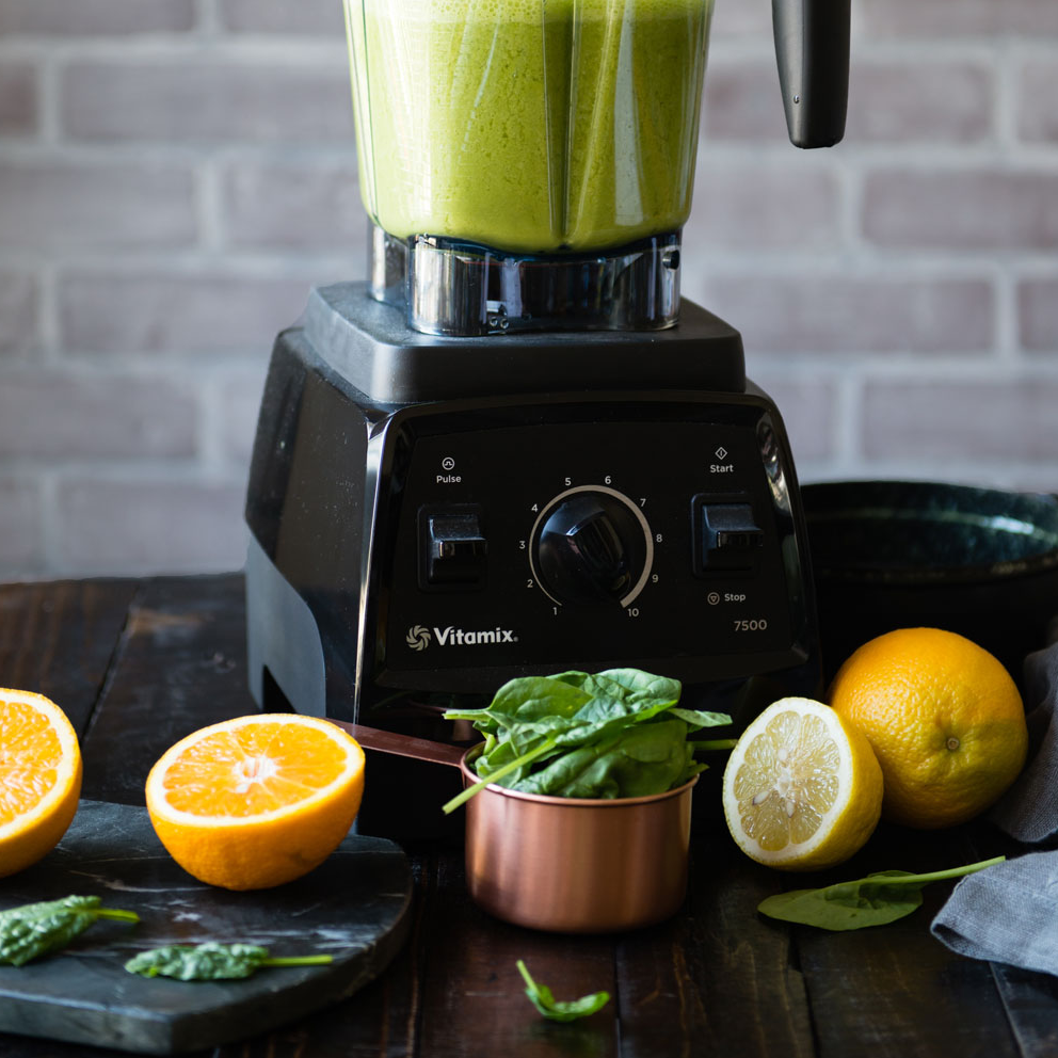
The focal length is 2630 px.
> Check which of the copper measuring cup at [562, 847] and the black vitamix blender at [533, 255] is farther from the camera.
The black vitamix blender.
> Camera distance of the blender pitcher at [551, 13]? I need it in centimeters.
101.8 cm.
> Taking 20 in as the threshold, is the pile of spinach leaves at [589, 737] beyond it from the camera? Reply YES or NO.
YES.
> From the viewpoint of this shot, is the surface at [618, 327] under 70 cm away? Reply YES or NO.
NO.
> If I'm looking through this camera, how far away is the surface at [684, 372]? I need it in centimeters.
102.4 cm.
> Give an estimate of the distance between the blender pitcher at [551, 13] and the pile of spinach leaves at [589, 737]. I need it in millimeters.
287 mm.
